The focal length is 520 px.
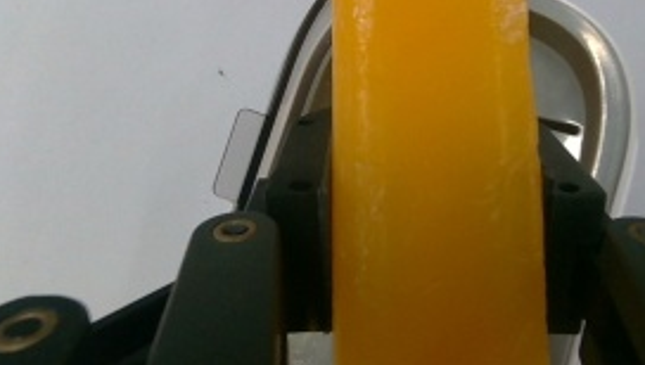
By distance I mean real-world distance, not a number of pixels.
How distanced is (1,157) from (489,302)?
0.20 metres

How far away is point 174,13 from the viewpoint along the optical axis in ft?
0.64

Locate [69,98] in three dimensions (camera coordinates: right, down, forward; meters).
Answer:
(-0.092, -0.031, 0.199)

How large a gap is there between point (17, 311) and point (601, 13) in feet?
0.59

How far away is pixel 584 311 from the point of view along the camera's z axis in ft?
0.25

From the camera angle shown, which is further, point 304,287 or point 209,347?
point 304,287

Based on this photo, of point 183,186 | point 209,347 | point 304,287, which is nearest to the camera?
point 209,347

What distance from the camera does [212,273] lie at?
67mm

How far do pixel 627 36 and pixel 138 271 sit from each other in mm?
186

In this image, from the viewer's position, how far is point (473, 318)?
0.217 feet

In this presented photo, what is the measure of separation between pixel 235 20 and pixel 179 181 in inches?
2.43

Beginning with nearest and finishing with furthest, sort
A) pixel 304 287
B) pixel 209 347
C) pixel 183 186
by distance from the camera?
1. pixel 209 347
2. pixel 304 287
3. pixel 183 186

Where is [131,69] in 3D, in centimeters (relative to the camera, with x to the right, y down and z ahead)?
(-6.9, -4.1, 19.6)

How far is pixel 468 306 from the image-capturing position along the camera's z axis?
0.217ft

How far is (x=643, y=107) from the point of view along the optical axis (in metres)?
0.16

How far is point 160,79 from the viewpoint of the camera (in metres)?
0.19

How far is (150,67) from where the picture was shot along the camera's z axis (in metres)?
0.20

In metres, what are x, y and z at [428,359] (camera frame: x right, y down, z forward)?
(0.014, 0.023, 0.066)

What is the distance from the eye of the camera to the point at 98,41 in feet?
0.65

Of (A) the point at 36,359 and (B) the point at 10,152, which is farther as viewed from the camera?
(B) the point at 10,152

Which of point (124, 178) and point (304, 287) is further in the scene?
point (124, 178)

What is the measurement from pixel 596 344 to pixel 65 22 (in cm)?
20.7
